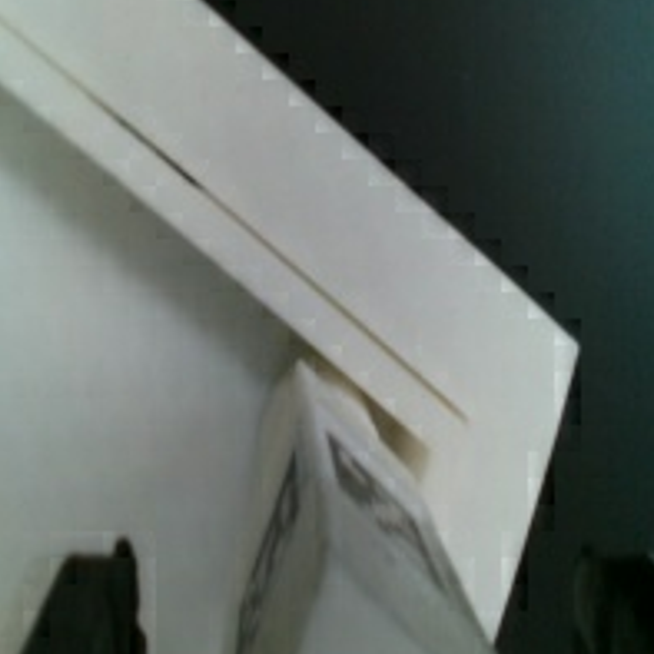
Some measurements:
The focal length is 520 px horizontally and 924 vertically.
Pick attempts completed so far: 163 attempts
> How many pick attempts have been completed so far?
163 attempts
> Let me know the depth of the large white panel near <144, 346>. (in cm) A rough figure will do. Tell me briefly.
Maybe 14 cm.
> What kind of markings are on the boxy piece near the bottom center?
Dark, blurry printed patches
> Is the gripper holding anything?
No, its dark fingers are spread apart and don't appear to be gripping anything.
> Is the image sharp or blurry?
Blurry, with blocky artifacts
